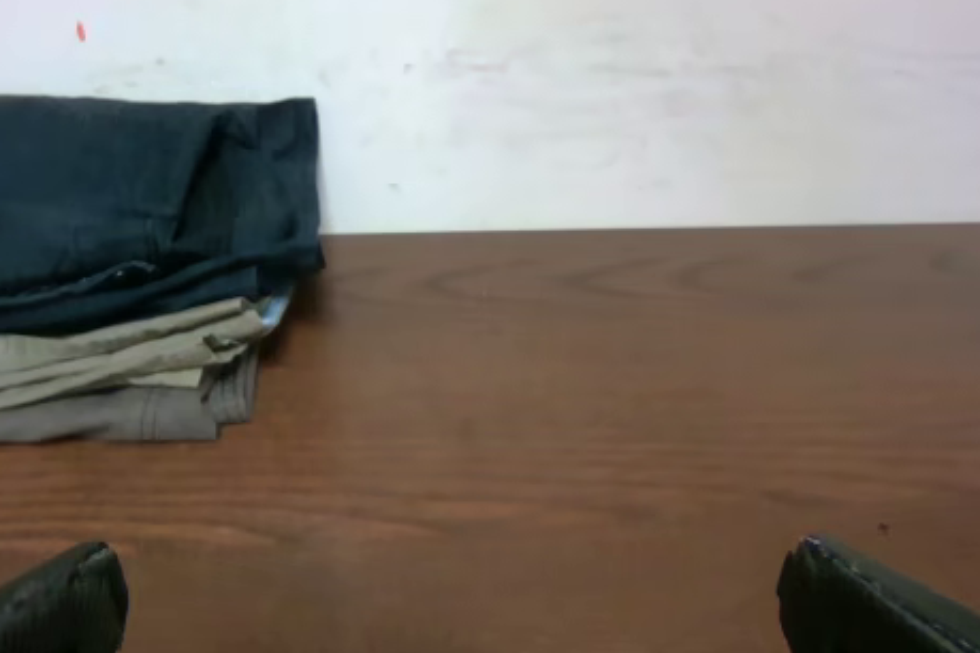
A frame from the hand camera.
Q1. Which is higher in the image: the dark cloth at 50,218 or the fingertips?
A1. The dark cloth at 50,218 is higher in the image.

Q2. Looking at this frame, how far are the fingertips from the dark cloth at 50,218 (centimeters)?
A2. I'd put it at 41.0 cm.

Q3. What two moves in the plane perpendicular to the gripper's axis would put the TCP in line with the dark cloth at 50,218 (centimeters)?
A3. Go 24.3 cm left and 4.9 cm down.

